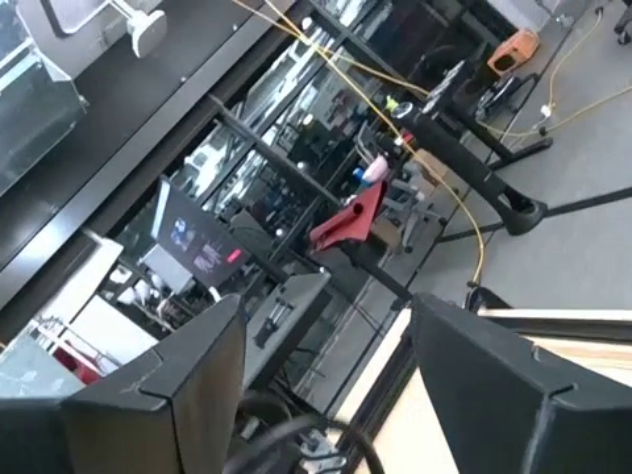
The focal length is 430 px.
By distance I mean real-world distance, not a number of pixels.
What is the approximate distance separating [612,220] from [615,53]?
1.867m

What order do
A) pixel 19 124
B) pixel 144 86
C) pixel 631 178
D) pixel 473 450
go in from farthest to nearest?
pixel 144 86 → pixel 19 124 → pixel 631 178 → pixel 473 450

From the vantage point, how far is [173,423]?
0.183ft

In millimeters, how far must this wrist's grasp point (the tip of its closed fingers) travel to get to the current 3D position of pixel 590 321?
517

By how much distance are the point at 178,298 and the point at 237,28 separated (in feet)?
8.097

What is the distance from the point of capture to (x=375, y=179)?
2669 mm

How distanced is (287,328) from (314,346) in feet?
8.428

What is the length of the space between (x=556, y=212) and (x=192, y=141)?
2.777 meters

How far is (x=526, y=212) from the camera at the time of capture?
253.4 centimetres

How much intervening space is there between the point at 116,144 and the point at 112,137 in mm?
61

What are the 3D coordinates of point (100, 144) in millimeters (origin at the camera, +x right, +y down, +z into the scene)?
(-1698, -731, 3277)

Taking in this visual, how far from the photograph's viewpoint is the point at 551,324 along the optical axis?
56.4cm

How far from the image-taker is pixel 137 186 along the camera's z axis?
340.3 cm

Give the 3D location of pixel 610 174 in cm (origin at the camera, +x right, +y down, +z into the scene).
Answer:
(149.6, -31.9, 223.4)

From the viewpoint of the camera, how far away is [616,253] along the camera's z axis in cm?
183.8

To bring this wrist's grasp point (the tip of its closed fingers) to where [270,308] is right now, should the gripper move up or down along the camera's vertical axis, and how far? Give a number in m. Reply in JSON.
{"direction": "down", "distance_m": 0.214}

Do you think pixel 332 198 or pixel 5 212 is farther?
pixel 332 198

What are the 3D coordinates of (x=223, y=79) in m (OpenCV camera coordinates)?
(-0.818, -1.380, 3.710)

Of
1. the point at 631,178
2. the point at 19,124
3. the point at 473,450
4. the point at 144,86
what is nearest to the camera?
the point at 473,450

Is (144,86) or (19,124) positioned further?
(144,86)

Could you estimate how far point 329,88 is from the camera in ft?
13.393

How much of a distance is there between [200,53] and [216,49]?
0.498 ft

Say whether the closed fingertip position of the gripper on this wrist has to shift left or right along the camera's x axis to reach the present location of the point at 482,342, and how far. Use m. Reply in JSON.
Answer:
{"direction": "right", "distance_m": 0.025}

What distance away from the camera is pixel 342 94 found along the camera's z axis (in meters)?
4.102

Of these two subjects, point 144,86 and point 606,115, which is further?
point 144,86

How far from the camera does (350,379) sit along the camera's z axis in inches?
117.00

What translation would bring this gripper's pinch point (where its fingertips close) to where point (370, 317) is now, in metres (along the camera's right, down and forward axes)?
(0.420, 0.619, 3.286)
